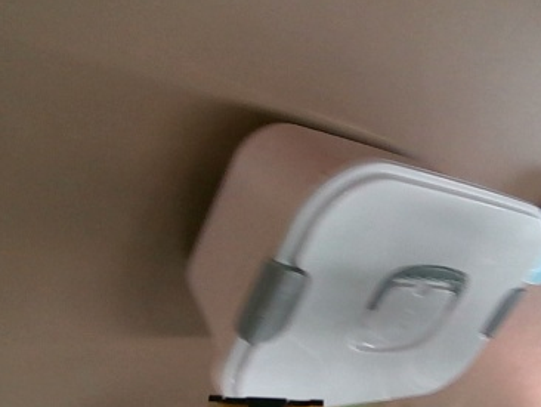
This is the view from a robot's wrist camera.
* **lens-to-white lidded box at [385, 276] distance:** 44.6 centimeters.
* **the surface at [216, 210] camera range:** 50.2 centimeters.
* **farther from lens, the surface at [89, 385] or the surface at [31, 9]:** The surface at [89, 385].
